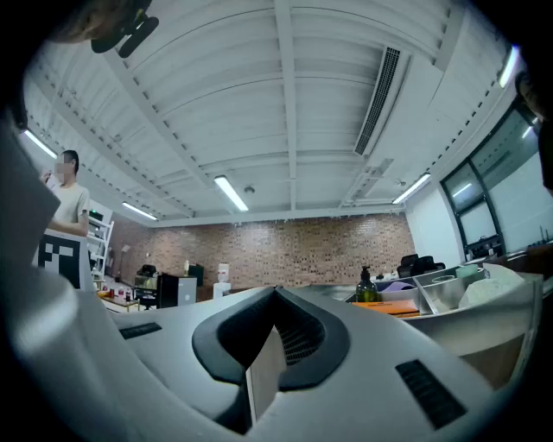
farther from viewpoint the surface at (245, 123) vs the surface at (255, 210)	the surface at (255, 210)
depth to the surface at (160, 183)	11.0 ft
d(the surface at (200, 142), the surface at (216, 210))	10.9 ft
the surface at (216, 210) depth from viewpoint	17.4 ft
the surface at (200, 142) depth from viewpoint	7.5 ft
the surface at (263, 271) camera distance	13.8 ft
